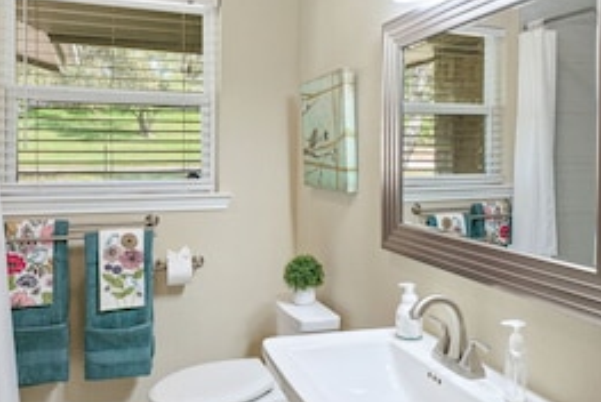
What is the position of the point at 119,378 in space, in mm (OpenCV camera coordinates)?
(-761, 736, 2237)

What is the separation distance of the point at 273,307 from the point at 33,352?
103 centimetres

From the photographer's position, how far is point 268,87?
2.44 metres

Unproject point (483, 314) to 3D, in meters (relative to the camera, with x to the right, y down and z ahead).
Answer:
(0.48, 0.29, 1.33)

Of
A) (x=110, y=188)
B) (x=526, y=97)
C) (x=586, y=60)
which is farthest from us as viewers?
(x=110, y=188)

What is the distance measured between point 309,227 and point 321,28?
0.91m

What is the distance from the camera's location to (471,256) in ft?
4.31

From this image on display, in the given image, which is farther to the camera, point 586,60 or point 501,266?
point 501,266

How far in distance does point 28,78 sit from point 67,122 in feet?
0.79

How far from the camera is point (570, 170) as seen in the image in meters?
1.05

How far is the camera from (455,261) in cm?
137

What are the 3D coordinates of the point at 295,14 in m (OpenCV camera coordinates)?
(-0.02, -0.94, 2.44)

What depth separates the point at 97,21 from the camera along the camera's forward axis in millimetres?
2228

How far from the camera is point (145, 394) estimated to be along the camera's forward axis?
2.38 m

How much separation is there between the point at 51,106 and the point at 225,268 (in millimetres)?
1055

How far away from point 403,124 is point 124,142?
1.33m

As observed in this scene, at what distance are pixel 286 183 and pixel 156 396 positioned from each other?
1097 mm

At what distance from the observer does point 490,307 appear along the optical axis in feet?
4.27

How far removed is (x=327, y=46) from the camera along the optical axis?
212cm

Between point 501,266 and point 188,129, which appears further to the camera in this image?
point 188,129

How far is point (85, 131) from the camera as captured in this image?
2249 mm

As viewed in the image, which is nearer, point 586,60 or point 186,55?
point 586,60

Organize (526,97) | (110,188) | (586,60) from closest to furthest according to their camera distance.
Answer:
(586,60) → (526,97) → (110,188)
